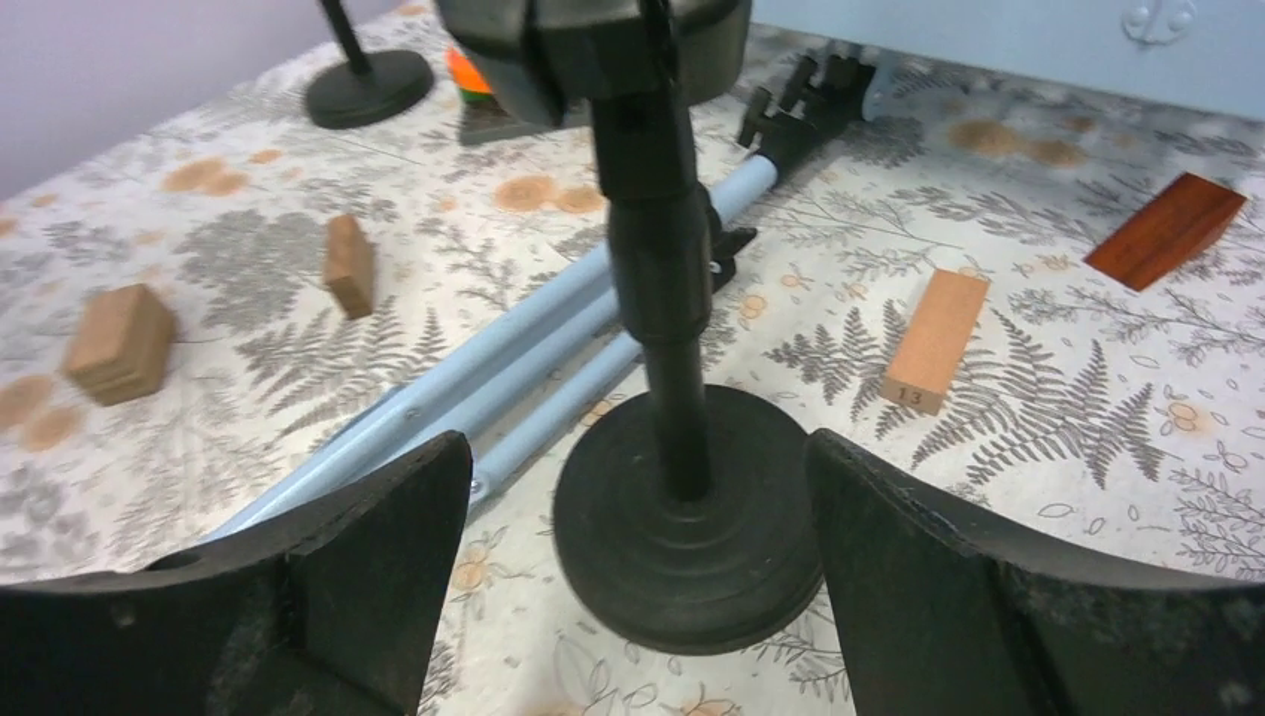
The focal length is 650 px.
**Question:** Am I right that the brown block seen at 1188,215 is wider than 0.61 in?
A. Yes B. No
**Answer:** A

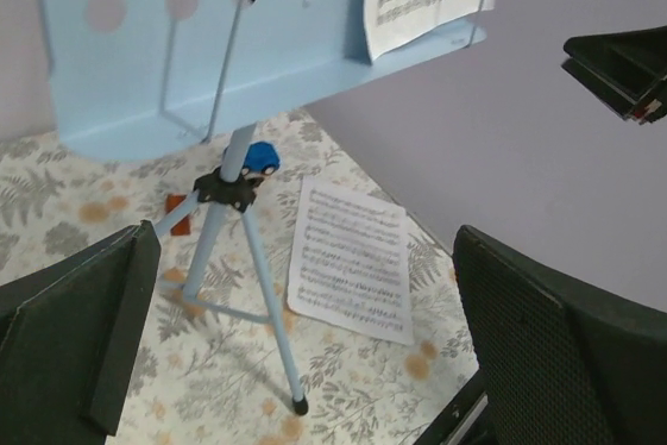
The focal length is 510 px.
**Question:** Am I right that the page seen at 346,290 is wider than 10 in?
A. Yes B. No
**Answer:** B

